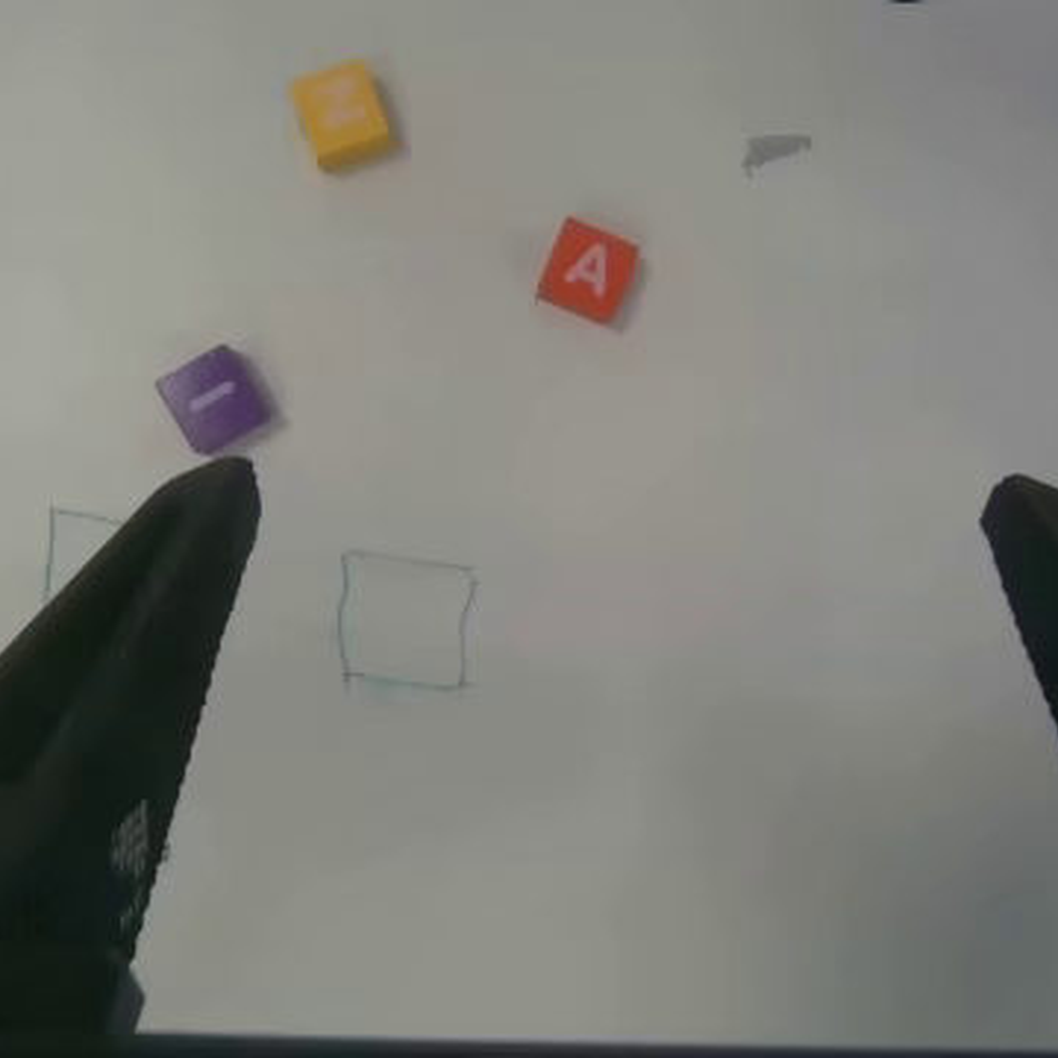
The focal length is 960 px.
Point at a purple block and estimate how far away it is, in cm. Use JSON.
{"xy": [210, 392], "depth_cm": 34.6}
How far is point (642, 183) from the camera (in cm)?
37.2
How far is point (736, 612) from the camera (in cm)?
37.7
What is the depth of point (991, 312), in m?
0.382
